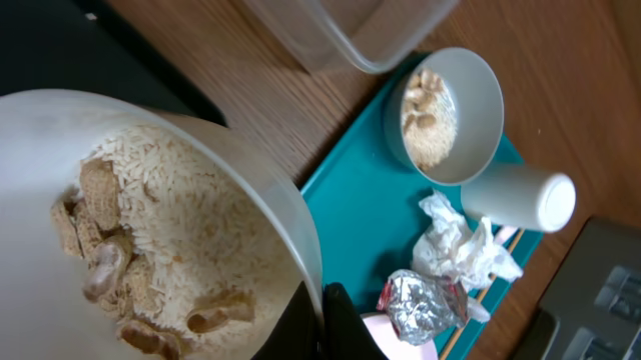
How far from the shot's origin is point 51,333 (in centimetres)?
9.6

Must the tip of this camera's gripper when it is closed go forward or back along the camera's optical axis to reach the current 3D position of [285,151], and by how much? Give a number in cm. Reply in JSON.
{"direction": "forward", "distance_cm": 18.3}

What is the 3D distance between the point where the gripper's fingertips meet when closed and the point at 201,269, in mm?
37

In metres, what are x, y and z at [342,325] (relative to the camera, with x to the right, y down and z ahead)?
(0.004, 0.030, 0.066)

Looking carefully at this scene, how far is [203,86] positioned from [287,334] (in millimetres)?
224

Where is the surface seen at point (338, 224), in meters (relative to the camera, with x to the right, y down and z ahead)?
(0.016, 0.041, 0.306)

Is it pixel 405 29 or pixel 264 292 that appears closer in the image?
pixel 264 292

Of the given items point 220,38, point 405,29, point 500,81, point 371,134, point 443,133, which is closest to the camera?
point 405,29

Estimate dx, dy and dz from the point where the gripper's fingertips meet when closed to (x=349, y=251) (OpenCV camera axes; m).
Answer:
(0.028, 0.034, 0.220)

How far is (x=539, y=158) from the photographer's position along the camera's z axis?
41.6cm

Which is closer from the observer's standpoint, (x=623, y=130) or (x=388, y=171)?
(x=388, y=171)

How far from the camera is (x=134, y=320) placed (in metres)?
0.104

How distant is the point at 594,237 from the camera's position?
0.461m

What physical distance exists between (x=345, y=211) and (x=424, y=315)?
0.125m

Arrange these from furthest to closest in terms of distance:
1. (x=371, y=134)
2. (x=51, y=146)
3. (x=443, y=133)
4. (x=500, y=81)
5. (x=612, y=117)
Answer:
(x=612, y=117)
(x=500, y=81)
(x=443, y=133)
(x=371, y=134)
(x=51, y=146)

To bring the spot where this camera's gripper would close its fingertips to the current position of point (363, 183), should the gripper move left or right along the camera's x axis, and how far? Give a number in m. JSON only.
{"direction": "right", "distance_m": 0.041}

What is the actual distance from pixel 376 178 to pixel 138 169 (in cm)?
24.5

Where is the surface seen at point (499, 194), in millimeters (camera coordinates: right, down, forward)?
(177, 13, 322)

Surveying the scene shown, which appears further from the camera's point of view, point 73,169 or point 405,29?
point 405,29

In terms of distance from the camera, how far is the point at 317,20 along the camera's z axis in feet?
0.597

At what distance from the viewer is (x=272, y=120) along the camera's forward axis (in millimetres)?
270

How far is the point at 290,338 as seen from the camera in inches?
2.40

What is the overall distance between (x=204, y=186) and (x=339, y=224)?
0.725 ft

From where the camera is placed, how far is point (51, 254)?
9.7 centimetres

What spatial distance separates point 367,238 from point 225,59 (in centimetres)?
20.4

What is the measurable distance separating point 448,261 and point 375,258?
0.273ft

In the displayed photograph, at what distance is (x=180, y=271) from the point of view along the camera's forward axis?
101 millimetres
